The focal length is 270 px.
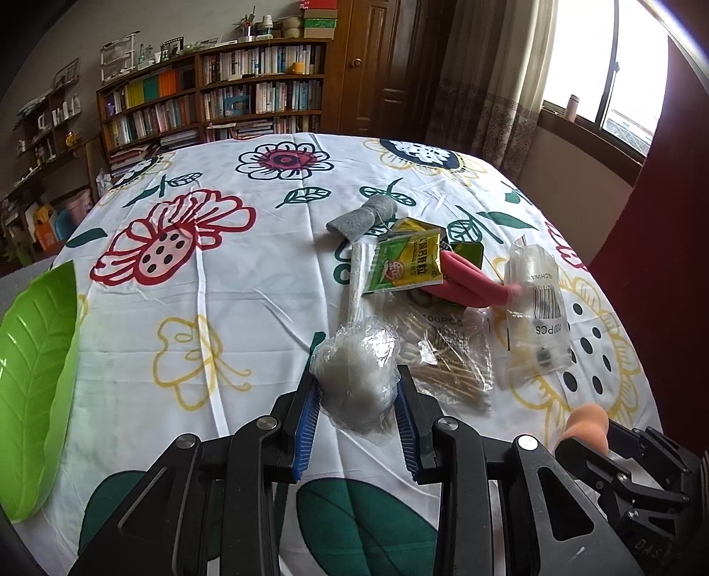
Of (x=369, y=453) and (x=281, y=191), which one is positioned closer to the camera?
(x=369, y=453)

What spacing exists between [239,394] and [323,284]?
4.25 inches

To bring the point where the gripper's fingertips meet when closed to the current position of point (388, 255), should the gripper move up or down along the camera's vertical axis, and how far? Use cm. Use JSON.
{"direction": "up", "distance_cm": 7.3}

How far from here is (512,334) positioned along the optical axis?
0.18 meters

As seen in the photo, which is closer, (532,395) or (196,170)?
(532,395)

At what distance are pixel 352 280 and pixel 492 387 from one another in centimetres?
13.6

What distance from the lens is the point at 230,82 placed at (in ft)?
3.65

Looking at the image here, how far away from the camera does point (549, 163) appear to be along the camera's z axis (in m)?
1.02

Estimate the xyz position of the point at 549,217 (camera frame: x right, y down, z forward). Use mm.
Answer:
(1001, -428, 1106)

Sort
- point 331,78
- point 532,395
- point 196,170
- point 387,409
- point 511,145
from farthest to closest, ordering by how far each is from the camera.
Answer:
point 331,78
point 511,145
point 196,170
point 532,395
point 387,409

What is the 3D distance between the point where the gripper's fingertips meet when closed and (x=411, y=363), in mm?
57

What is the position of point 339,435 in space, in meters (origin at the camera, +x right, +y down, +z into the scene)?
(-0.010, 0.079, 0.146)

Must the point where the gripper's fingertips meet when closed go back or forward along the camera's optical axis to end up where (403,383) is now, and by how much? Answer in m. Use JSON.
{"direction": "back", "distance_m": 0.029}

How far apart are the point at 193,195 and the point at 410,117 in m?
1.98

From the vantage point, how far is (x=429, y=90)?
1.52 meters

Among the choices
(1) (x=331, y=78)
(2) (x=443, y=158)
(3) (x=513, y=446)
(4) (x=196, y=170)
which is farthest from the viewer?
(1) (x=331, y=78)

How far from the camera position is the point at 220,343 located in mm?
174

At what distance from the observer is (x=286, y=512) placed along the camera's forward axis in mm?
112

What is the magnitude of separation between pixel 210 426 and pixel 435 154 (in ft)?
1.76

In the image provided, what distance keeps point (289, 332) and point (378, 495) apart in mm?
123

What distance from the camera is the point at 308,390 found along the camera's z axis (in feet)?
0.31

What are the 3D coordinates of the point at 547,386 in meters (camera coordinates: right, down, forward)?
(0.159, 0.072, 0.178)

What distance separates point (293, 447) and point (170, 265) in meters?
0.23

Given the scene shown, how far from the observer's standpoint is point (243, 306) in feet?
0.64

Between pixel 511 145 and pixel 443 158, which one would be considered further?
pixel 511 145

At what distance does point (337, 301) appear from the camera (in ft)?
0.69

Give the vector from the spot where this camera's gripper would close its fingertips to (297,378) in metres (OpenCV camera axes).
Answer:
(-0.037, 0.015, 0.036)
